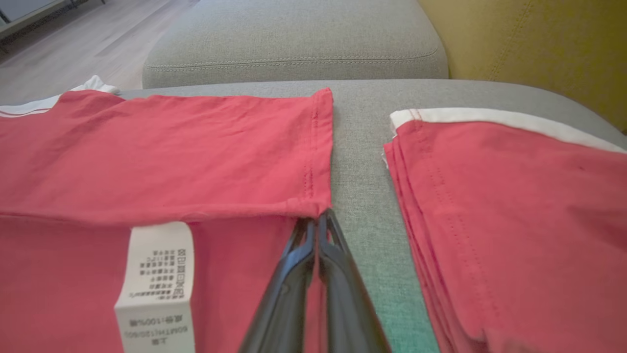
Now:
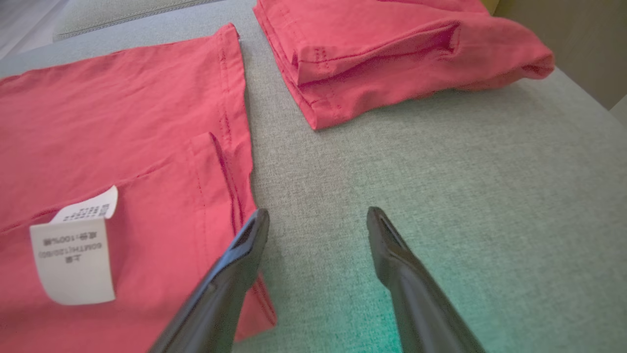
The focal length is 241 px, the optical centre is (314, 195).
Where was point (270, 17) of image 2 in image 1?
[414, 183]
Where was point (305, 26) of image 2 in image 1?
[480, 238]
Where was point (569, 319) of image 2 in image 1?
out of view
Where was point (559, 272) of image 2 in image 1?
out of view
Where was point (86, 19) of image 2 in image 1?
[179, 58]
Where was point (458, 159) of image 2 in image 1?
out of view
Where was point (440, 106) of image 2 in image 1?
out of view
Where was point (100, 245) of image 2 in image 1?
moved
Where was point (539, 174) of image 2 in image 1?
out of view
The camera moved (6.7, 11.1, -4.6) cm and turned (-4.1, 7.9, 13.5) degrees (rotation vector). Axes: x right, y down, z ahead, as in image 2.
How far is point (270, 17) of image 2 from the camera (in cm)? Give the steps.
Match in image 1: (414, 183)
Lens distortion: small
Without the rotation = (414, 183) rotated by (4.1, -7.9, -13.5) degrees = (371, 148)
Parallax in y = 148 - 17 = 131 px
Pixels from centre = 148 - 195 = -47 px
Depth = (focal length · move down - pixels from centre · move ahead) / parallax = (241 · 11.1 - (-47) · (-4.6)) / 131 = (2675.1 - 216.2) / 131 = 2458.9 / 131 = 18.8 cm
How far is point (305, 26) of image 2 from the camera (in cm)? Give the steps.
Match in image 1: (480, 238)
Lens distortion: small
Without the rotation = (480, 238) rotated by (4.1, -7.9, -13.5) degrees = (438, 185)
Parallax in y = 185 - 26 = 159 px
Pixels from centre = 185 - 195 = -10 px
Depth = (focal length · move down - pixels from centre · move ahead) / parallax = (241 · 11.1 - (-10) · (-4.6)) / 159 = (2675.1 - 46) / 159 = 2629.1 / 159 = 16.5 cm
